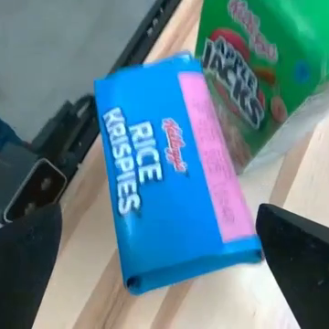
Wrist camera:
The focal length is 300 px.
In the wrist view, the vertical jog that puts the tool tip in line with the green cereal box at pixel (286, 74) is 49 mm up.
In the wrist view, the vertical jog that puts the tool tip in line with the blue cereal box at pixel (175, 173) is 23 mm up.
With the gripper as reference, the green cereal box at pixel (286, 74) sits to the right.
